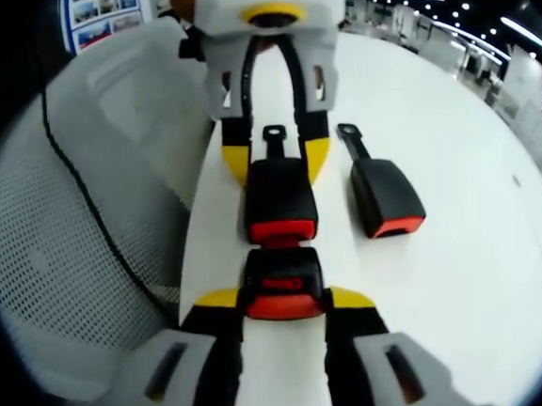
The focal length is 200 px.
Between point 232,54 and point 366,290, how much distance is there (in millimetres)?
193

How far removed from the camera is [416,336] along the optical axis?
9.6 cm

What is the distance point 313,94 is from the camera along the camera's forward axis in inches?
4.93

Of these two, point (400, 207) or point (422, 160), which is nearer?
point (400, 207)

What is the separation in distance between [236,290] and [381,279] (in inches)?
4.22

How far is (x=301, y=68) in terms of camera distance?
0.114m

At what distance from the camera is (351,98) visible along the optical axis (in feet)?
0.933

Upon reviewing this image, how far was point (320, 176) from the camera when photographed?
0.612ft

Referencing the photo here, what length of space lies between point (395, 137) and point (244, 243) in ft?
0.773

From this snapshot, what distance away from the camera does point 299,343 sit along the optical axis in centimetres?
10.8

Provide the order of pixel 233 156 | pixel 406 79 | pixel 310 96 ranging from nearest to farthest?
pixel 310 96 < pixel 233 156 < pixel 406 79

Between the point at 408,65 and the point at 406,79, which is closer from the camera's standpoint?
the point at 406,79

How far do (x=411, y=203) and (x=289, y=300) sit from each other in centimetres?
11.6

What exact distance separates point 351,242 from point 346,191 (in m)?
0.051

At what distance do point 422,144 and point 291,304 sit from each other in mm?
273

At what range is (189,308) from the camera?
124 mm

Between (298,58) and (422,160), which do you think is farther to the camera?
(422,160)

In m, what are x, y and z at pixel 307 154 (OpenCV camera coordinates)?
(0.029, -0.038, 0.153)

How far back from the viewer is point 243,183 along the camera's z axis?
17.2 centimetres

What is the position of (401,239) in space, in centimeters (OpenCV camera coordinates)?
(11.3, 3.1, 14.4)

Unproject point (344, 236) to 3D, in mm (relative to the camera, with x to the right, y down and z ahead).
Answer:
(59, 27, 151)

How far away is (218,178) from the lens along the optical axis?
0.630 feet

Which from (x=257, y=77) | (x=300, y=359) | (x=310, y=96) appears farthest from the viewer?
(x=257, y=77)
